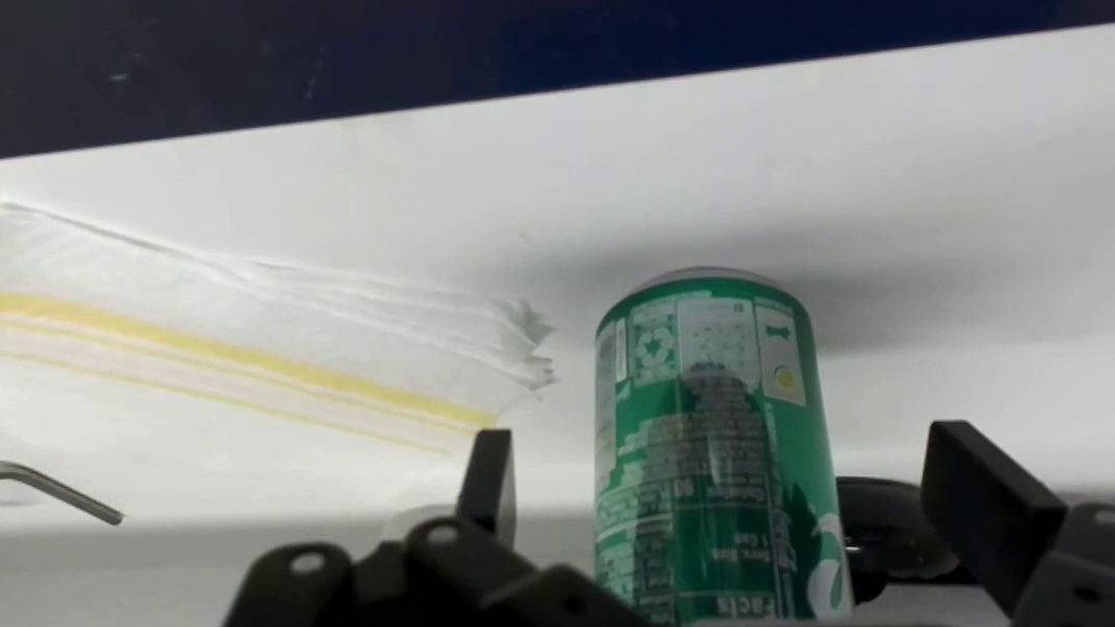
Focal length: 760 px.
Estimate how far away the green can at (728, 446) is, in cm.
17.8
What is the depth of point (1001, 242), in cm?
17.6
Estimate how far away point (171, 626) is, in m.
0.453
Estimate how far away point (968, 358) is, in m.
0.225
